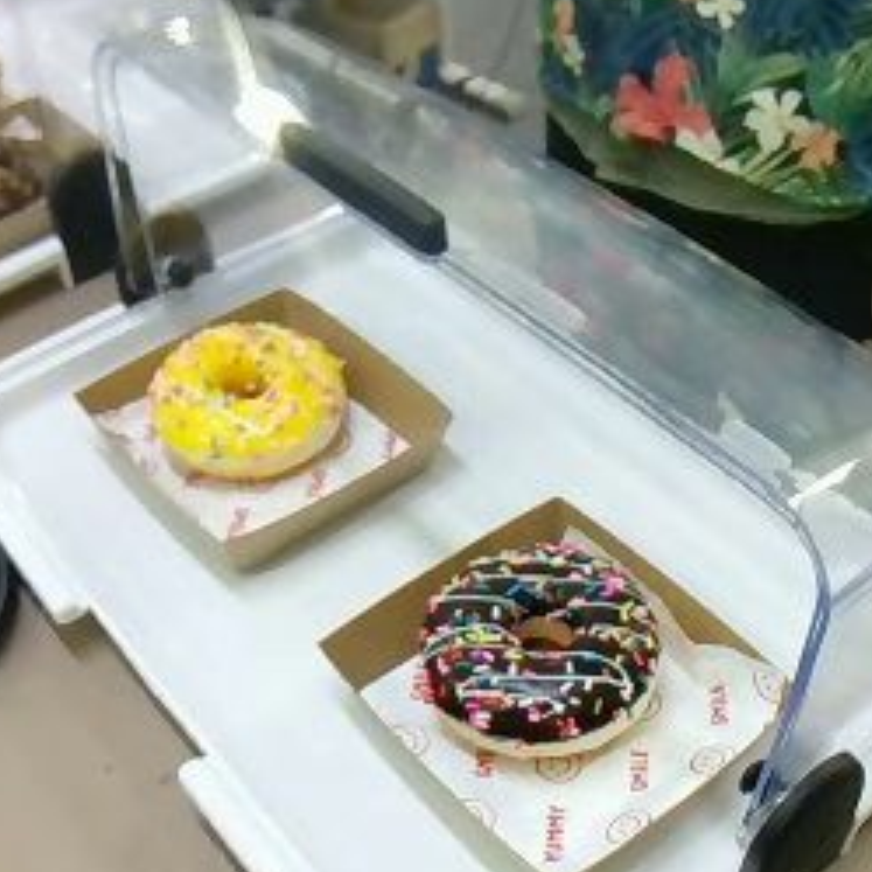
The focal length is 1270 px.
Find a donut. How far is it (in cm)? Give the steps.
Position in the image: (544, 646)
Edge pixels: (421, 649), (660, 649)
Span in pixels = 660 - 421 = 239 px
Physical span ≈ 9.0 cm
Depth = focal length × physical span / span in pixels = 1270 × 9.0 / 239 = 47.8 cm
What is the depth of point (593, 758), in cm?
46.6
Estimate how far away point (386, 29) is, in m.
2.46
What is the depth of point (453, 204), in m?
0.41
